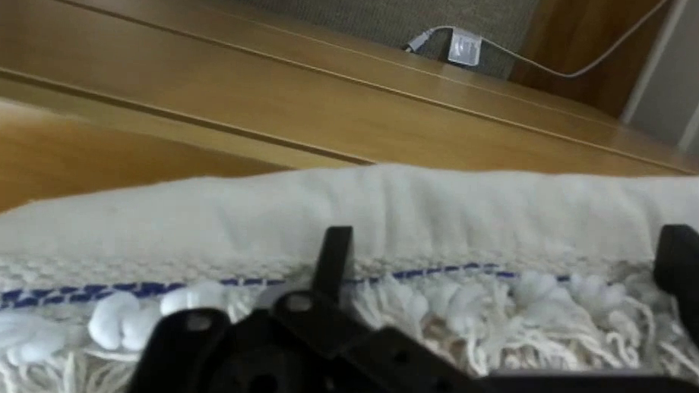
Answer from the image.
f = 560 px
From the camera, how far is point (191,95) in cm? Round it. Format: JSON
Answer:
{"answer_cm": 26}
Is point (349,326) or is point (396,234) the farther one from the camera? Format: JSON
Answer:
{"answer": "point (396,234)"}
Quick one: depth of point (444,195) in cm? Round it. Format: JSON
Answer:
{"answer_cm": 18}
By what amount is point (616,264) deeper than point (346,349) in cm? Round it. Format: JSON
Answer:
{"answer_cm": 7}
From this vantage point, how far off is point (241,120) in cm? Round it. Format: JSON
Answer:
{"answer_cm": 25}
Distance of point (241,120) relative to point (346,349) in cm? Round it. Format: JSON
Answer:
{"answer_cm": 17}
